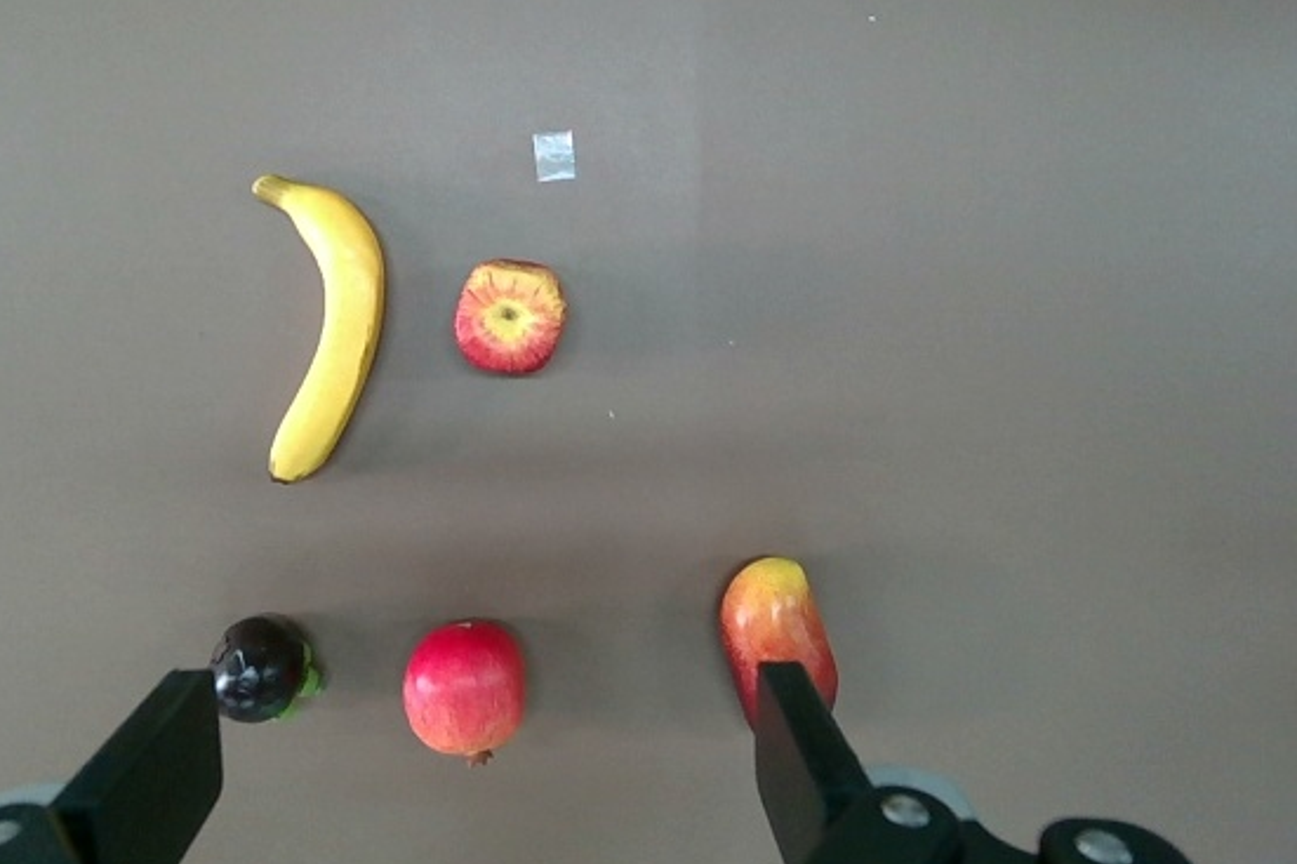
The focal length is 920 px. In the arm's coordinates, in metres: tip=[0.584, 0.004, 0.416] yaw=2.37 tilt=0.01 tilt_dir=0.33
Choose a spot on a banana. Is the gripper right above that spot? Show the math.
Banana: pixel (337, 231)
Where the gripper would land: (540, 372)
Offset right in the picture ≈ -0.120 m
Offset up in the picture ≈ 0.091 m
Picture right, in the arm's axes = (cos(yaw), sin(yaw)) = (cos(2.37), sin(2.37)) = (-0.717, 0.697)
Picture up, in the arm's axes = (-sin(yaw), cos(yaw)) = (-0.697, -0.717)
Move = offset right · picture right + offset up · picture up = -0.120 · (-0.717, 0.697) + 0.091 · (-0.697, -0.717) = (0.023, -0.149) m
Goal = tip + move = (0.584, 0.004) + (0.023, -0.149) = (0.607, -0.145) m
Distance to move = √(0.023² + (-0.149)²) = 0.151 m
Lined up (within 0.02 m)? 0.151 ≥ 0.02, so no
